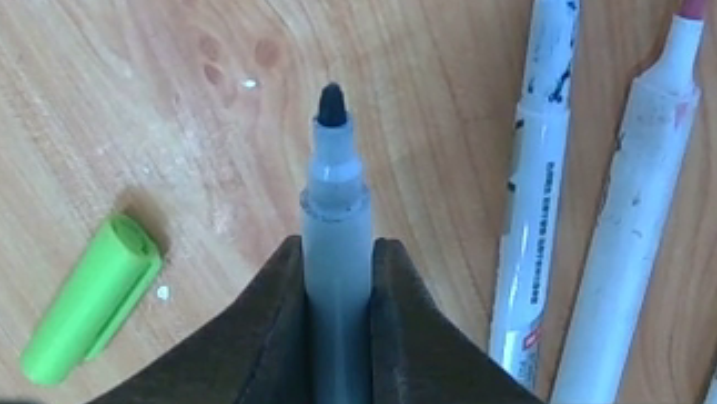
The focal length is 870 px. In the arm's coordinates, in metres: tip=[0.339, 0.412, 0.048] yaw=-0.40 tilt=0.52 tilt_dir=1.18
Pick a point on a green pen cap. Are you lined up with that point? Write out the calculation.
Green pen cap: at (118, 265)
Where the gripper would land: (344, 261)
Error right in the picture ≈ -0.045 m
Error up in the picture ≈ -0.011 m
Picture right, in the arm's axes = (cos(yaw), sin(yaw)) = (cos(-0.40), sin(-0.40)) = (0.921, -0.389)
Picture up, in the arm's axes = (-sin(yaw), cos(yaw)) = (0.389, 0.921)
Move = error right * picture right + error up * picture up = -0.045 * (0.921, -0.389) + (-0.011) * (0.389, 0.921) = (-0.046, 0.007) m
New position = tip + move = (0.339, 0.412) + (-0.046, 0.007) = (0.293, 0.419) m
Distance to move = sqrt((-0.046)^2 + 0.007^2) = 0.047 m
Lined up (within 0.02 m)? 0.047 >= 0.02, so no
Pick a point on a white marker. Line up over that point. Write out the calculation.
White marker: at (336, 225)
Where the gripper would land: (344, 261)
Error right in the picture ≈ 0.001 m
Error up in the picture ≈ 0.023 m
Picture right, in the arm's axes = (cos(yaw), sin(yaw)) = (cos(-0.40), sin(-0.40)) = (0.921, -0.389)
Picture up, in the arm's axes = (-sin(yaw), cos(yaw)) = (0.389, 0.921)
Move = error right * picture right + error up * picture up = 0.001 * (0.921, -0.389) + 0.023 * (0.389, 0.921) = (0.010, 0.021) m
New position = tip + move = (0.339, 0.412) + (0.010, 0.021) = (0.349, 0.433) m
Distance to move = sqrt(0.010^2 + 0.021^2) = 0.023 m
Lined up already (within 0.02 m)? 0.023 >= 0.02, so no
